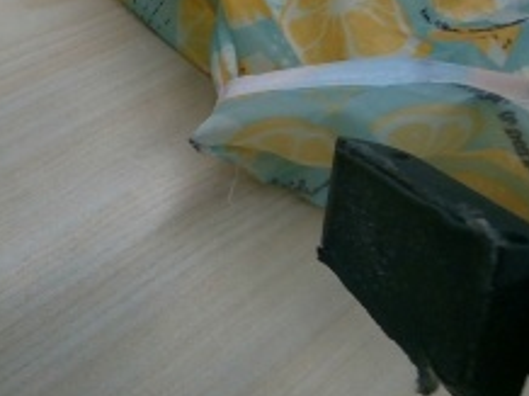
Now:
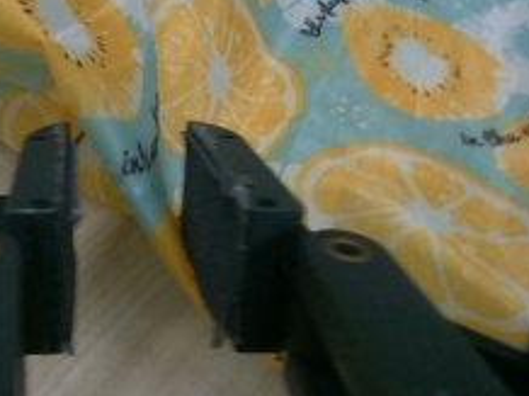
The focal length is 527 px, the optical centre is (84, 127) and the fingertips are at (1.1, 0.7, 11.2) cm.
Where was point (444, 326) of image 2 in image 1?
[511, 219]
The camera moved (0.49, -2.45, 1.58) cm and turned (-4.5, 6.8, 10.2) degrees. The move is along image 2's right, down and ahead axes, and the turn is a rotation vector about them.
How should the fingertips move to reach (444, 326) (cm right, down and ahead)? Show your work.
Same point in image 1: (511, 219)
Lens distortion: small
With the camera's turn undone = (511, 219) rotated by (4.5, -6.8, -10.2) degrees = (420, 106)
Shift in y = 106 - 326 = -220 px
Pixels from centre = 106 - 127 = -21 px
Depth = (focal length * move down - pixels from centre * move ahead) / shift = (527 * (-2.45) - (-21) * 1.58) / (-220) = (-1291.15 - (-33.18)) / (-220) = -1257.97 / (-220) = 5.7 cm
Right of the camera = (x - centre x) * depth / focal length = (444 - 84) * 5.7 / 527 = 3.9 cm
Down from the camera = (y - centre y) * depth / focal length = (326 - 127) * 5.7 / 527 = 2.2 cm
Offset = (right, down, depth) - fingertips = (3.9, 2.2, 5.7) - (1.1, 0.7, 11.2) = (2.8, 1.5, -5.5) cm
Between the fingers? no
